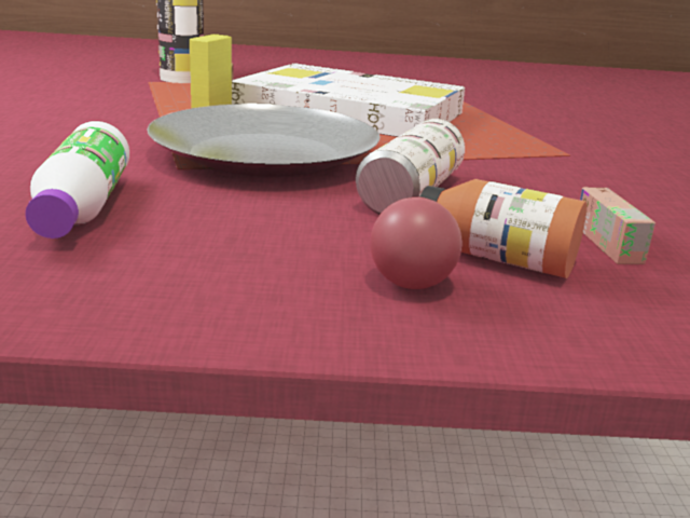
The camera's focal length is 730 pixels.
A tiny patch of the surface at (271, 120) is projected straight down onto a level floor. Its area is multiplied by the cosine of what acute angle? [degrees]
29°
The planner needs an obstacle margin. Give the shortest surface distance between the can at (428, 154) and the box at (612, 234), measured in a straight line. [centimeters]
11cm
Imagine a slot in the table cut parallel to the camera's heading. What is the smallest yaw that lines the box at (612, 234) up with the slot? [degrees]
8°
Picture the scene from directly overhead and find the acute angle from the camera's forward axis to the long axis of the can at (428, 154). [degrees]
23°
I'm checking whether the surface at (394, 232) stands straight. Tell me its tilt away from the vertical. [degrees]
29°
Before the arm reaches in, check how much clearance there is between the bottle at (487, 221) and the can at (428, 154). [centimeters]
2cm
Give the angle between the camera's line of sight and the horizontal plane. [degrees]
24°
